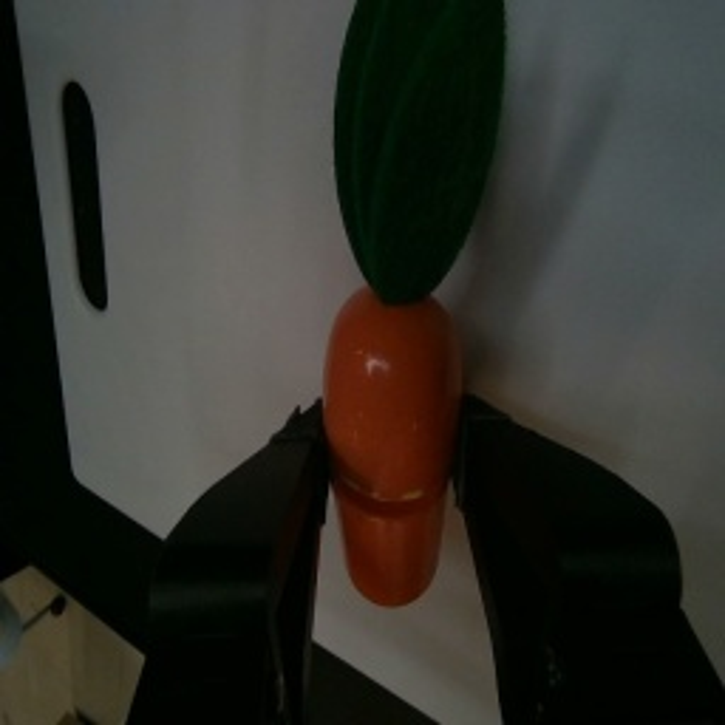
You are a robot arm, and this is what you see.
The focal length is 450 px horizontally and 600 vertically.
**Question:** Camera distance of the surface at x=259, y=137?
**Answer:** about 184 mm

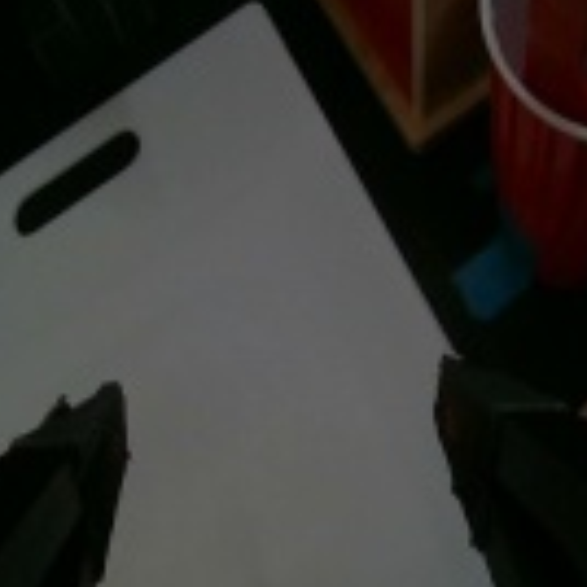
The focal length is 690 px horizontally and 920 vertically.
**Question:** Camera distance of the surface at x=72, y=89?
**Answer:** about 471 mm

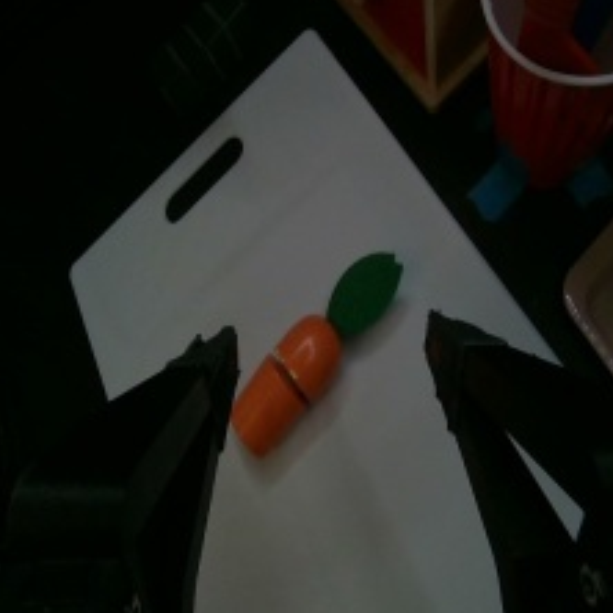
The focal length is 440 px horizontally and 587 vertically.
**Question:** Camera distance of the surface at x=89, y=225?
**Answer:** about 438 mm

